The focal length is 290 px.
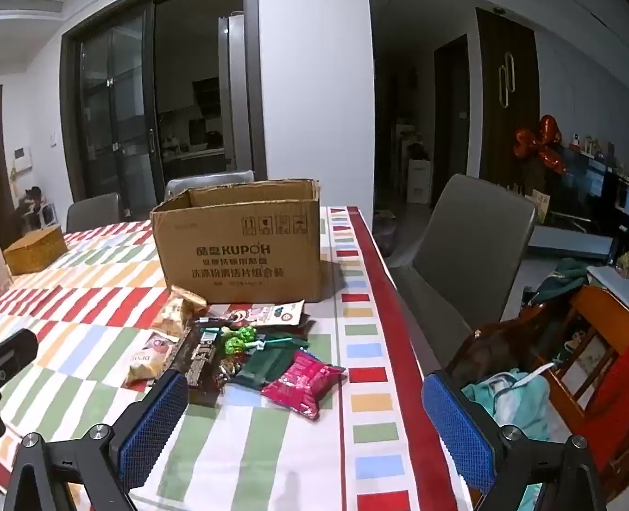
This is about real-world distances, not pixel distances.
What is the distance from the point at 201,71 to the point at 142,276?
3695 millimetres

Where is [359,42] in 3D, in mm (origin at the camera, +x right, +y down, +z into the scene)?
(243, -1141, 1198)

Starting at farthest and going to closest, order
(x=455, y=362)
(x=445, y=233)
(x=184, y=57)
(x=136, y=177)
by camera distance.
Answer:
(x=184, y=57), (x=136, y=177), (x=445, y=233), (x=455, y=362)

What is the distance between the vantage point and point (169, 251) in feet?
1.192

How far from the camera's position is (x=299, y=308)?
13.27 inches

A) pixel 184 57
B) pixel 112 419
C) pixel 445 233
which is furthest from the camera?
pixel 184 57

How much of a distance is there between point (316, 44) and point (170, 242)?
1414mm

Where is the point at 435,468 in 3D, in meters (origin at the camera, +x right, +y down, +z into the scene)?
(0.103, 0.172, 0.172)

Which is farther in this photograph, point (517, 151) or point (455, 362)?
point (517, 151)

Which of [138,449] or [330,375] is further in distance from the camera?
[330,375]

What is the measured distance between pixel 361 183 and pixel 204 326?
1.393 meters

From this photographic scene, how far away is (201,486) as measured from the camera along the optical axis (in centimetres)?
16.3

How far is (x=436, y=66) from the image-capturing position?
2.652m

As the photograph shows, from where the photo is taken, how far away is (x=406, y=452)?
0.629ft

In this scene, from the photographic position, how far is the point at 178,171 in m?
3.426

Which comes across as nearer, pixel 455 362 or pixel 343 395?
pixel 343 395

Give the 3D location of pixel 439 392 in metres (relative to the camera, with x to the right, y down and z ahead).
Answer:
(0.046, 0.049, 0.089)

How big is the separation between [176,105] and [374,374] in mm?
4139

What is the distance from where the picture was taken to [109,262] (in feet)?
1.850

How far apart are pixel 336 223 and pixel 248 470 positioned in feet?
1.964

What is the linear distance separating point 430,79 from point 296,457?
3.954 meters

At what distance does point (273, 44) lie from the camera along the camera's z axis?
1213mm

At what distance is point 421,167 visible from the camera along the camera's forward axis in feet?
11.007
